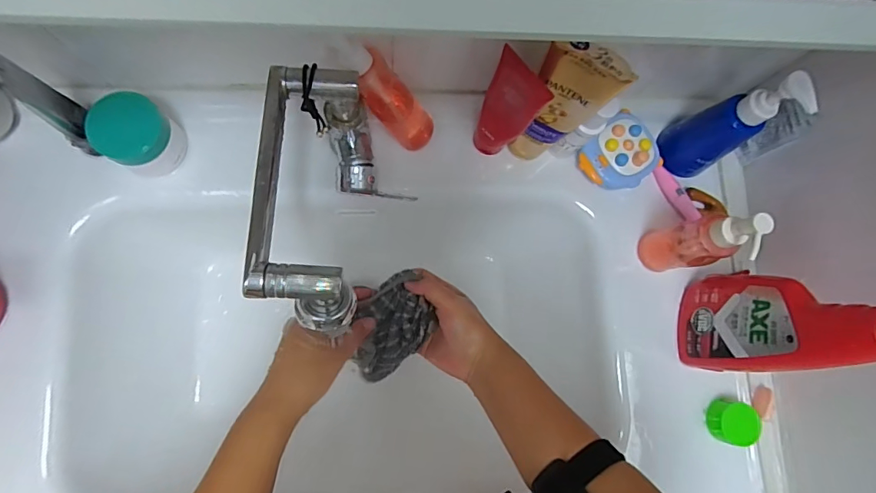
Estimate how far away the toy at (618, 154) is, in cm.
52.9
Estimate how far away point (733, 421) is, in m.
0.480
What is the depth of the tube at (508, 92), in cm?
45.7
